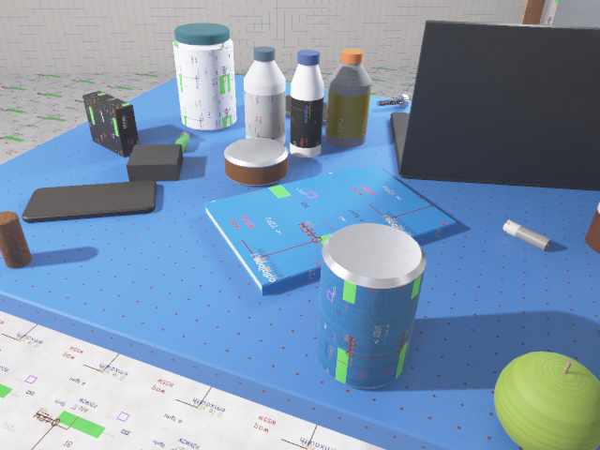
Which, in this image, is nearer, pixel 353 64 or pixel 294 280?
pixel 294 280

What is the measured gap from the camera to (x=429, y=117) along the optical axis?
0.61 metres

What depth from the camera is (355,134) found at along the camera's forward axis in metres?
0.74

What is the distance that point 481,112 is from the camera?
59.8cm

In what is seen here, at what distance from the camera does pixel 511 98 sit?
58.2 centimetres

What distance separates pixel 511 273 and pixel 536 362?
191 mm

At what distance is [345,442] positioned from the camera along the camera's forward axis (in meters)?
1.28

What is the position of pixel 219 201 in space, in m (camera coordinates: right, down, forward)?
(-0.095, -0.028, 0.590)

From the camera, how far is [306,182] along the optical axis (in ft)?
2.08

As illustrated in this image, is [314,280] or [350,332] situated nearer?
[350,332]

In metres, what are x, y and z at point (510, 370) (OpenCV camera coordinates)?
(0.144, 0.100, 0.340)

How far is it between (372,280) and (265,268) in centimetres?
18.0

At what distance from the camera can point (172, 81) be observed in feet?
3.26

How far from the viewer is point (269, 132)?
28.58 inches

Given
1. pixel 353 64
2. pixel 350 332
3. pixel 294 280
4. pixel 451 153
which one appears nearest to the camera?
pixel 350 332

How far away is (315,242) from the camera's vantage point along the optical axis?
20.66 inches

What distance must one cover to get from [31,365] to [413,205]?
52.75 inches

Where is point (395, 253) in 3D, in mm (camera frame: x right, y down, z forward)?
(67, 20, 349)

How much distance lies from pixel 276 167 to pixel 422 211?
0.19 metres

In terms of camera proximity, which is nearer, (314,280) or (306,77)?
(314,280)

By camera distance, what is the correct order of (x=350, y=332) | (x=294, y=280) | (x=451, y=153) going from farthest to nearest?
1. (x=451, y=153)
2. (x=294, y=280)
3. (x=350, y=332)

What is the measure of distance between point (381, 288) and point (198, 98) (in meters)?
0.53

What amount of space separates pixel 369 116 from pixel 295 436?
2.823 feet
